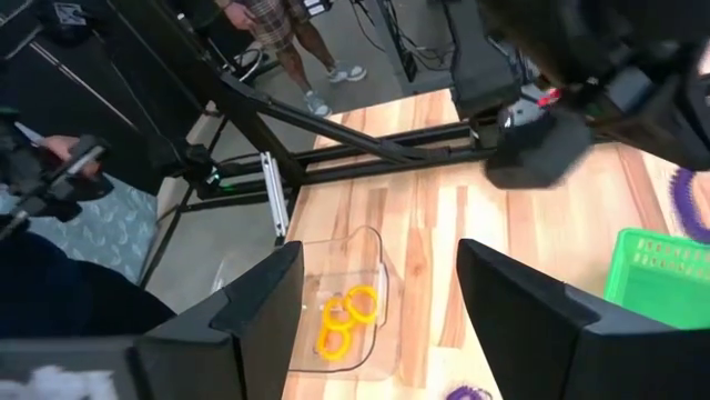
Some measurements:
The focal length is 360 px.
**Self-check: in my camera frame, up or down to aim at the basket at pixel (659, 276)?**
down

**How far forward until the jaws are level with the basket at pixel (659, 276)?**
about 22.6 cm

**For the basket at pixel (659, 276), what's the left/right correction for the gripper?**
right 31.1 cm

